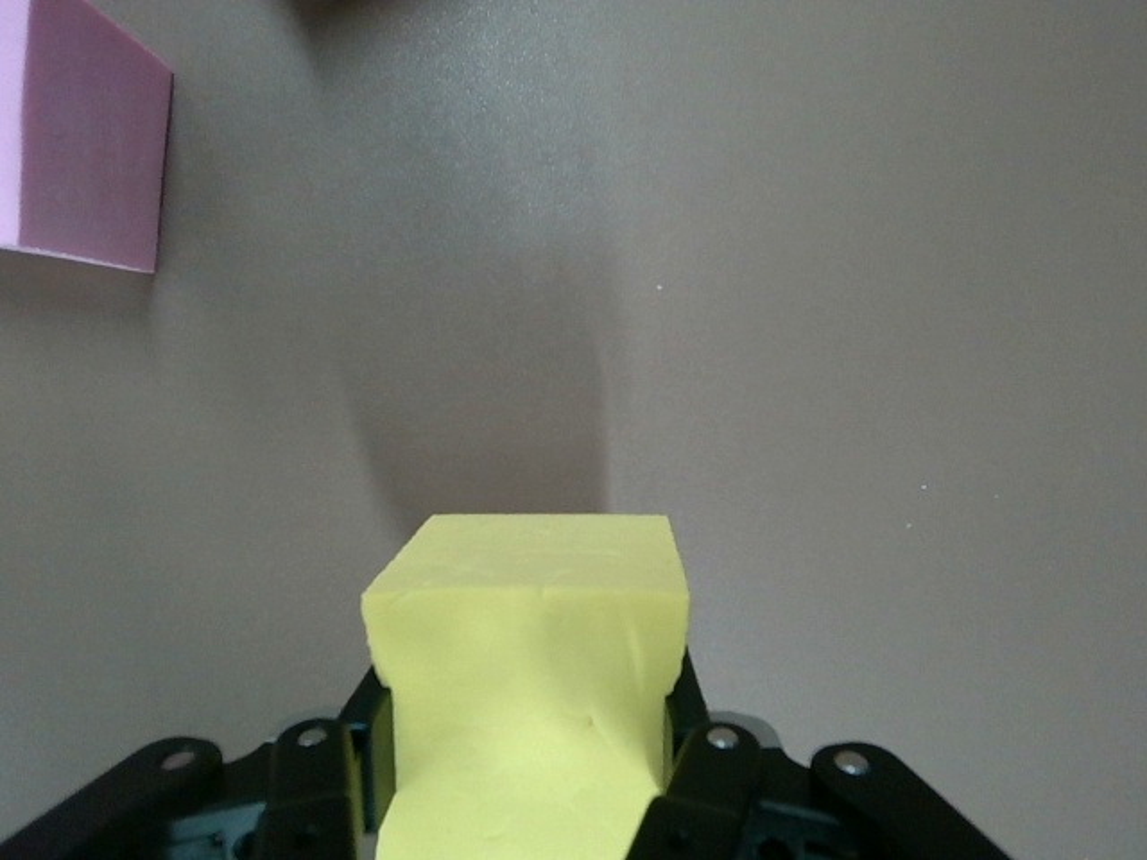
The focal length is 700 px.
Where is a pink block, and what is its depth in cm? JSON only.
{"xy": [85, 94], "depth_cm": 16.9}
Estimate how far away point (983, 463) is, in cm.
24.8
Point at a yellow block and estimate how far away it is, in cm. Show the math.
Location: (527, 635)
Edges: (391, 687), (671, 687)
Size in pixels = 671 − 391 = 280 px
Physical size ≈ 5.3 cm
Depth = focal length × physical size / size in pixels = 700 × 5.3 / 280 = 13.2 cm
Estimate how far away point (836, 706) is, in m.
0.26
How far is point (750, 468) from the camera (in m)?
0.24
